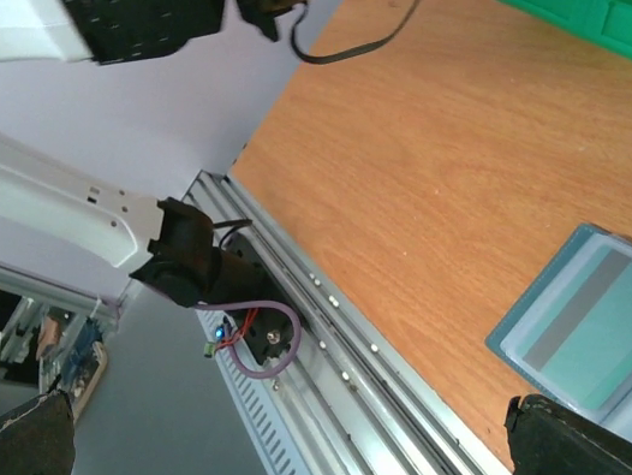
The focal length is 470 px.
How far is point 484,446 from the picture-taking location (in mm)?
310

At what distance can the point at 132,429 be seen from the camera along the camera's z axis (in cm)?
61.9

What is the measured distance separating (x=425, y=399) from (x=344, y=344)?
102mm

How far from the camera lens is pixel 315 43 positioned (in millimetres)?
692

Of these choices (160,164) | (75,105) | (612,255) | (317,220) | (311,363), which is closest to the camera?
(612,255)

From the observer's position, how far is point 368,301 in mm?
428

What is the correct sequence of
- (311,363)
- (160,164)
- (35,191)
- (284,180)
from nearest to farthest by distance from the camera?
(35,191)
(311,363)
(284,180)
(160,164)

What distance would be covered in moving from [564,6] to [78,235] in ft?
1.381

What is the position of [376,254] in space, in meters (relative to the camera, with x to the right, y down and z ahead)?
(0.056, 0.016, 0.443)

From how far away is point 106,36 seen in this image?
229 mm

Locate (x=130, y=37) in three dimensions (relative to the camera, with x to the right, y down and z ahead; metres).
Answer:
(-0.092, -0.098, 0.229)

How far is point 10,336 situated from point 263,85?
1005 millimetres

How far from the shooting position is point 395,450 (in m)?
0.352

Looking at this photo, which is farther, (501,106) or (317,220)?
(317,220)

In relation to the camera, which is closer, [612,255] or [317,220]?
[612,255]

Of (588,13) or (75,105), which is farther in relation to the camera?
(75,105)

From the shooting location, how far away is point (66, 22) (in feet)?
0.733

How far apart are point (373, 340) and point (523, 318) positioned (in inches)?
5.19

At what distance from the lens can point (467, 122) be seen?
429 millimetres

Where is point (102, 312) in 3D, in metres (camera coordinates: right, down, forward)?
(-0.369, 0.129, 0.790)

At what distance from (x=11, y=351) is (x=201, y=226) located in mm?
1049

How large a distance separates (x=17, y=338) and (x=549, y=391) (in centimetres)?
131.2

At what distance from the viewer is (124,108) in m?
0.686
